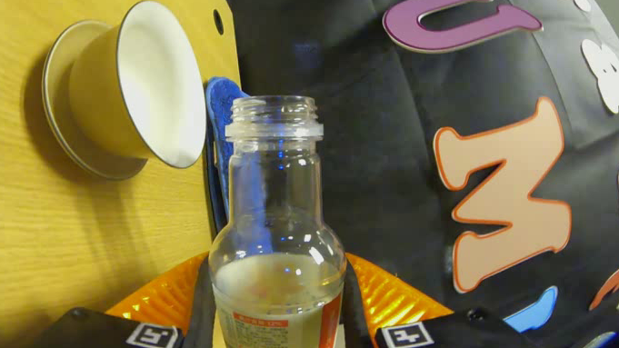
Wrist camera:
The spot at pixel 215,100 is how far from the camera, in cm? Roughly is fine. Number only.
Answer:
36
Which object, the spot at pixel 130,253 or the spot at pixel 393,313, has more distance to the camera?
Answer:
spot at pixel 130,253
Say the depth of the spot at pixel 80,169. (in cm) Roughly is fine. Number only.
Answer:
15
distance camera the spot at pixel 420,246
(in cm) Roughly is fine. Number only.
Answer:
53
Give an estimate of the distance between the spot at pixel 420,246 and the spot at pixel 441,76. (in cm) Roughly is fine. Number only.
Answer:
39
